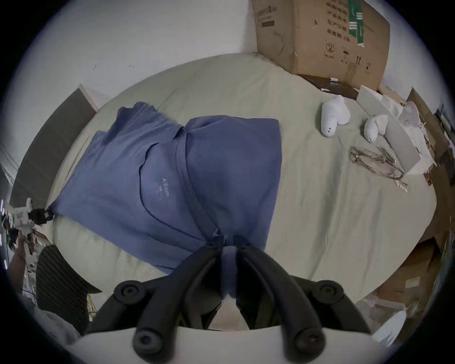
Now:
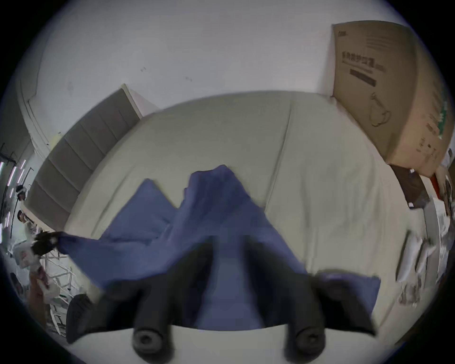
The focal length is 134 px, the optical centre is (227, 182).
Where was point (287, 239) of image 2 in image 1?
[167, 115]
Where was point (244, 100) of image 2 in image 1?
[173, 70]
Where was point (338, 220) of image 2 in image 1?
[212, 97]
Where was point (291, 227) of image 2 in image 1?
[171, 110]
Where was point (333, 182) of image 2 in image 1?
[214, 84]
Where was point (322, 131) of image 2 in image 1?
[223, 68]
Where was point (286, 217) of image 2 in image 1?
[170, 107]
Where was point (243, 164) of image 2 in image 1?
[154, 98]
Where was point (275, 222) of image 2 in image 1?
[162, 111]
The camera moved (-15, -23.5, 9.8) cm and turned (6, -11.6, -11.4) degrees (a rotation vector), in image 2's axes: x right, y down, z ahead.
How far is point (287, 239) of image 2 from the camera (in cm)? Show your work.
In image 1: (167, 115)
Lens distortion: too large to triangulate
Depth ≈ 19.7 cm
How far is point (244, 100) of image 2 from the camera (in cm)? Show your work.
In image 1: (173, 70)
Lens distortion: too large to triangulate
Depth ≈ 59.5 cm
